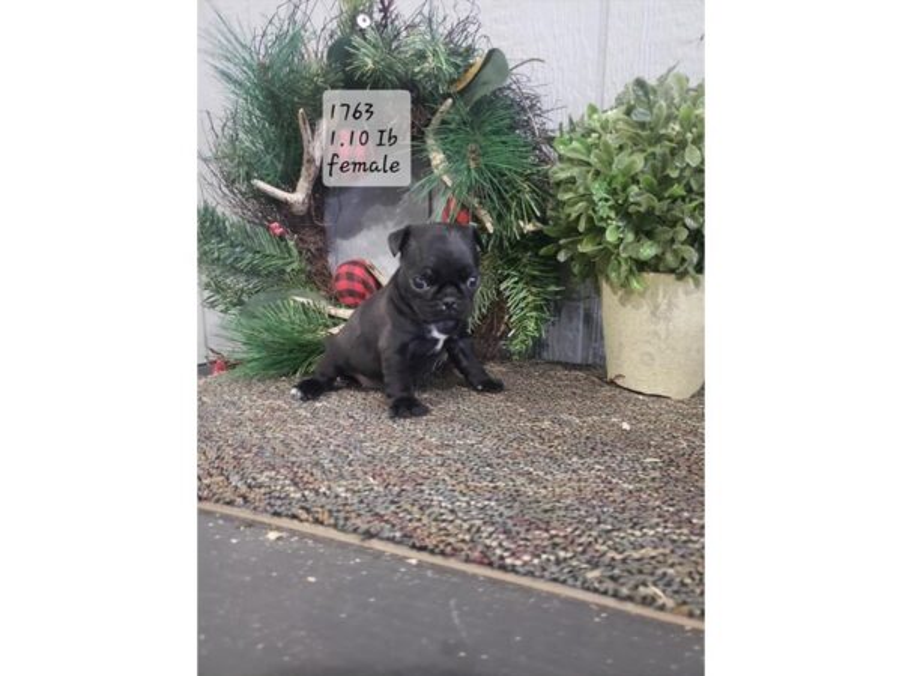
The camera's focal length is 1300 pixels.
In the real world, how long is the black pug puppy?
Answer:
Roughly 0.210 meters.
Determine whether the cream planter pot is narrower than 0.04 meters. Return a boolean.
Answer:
False
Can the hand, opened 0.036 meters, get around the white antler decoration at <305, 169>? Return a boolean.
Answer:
False
